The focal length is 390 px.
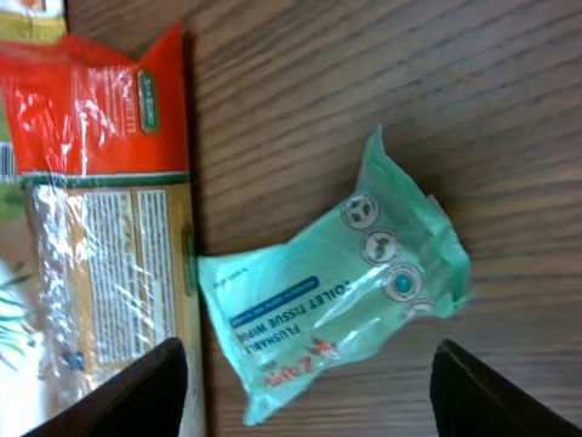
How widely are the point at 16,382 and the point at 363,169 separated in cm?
18.3

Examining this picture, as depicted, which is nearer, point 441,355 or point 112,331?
point 441,355

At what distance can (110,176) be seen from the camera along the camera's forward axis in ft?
0.529

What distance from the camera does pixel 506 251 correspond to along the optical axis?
0.523 ft

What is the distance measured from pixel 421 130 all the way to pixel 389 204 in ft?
0.143

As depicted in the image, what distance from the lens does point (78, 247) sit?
0.163 m

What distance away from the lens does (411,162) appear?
16.5 centimetres

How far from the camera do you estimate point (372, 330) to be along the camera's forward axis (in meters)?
0.147

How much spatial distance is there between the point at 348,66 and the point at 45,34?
15.5cm

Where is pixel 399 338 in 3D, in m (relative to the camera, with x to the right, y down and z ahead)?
(0.050, 0.055, 0.178)

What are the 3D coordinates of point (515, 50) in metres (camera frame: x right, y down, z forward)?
(0.087, -0.065, 0.147)

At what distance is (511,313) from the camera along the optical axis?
162 millimetres

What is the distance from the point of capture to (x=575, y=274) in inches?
6.01

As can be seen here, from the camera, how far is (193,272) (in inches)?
7.36

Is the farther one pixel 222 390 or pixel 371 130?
pixel 222 390

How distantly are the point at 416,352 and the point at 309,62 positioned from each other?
13.9 cm

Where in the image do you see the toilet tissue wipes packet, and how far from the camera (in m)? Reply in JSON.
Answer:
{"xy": [329, 298], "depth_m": 0.148}

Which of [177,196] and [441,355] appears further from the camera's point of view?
[177,196]

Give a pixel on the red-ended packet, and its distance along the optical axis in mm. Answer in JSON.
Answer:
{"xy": [92, 134], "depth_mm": 159}
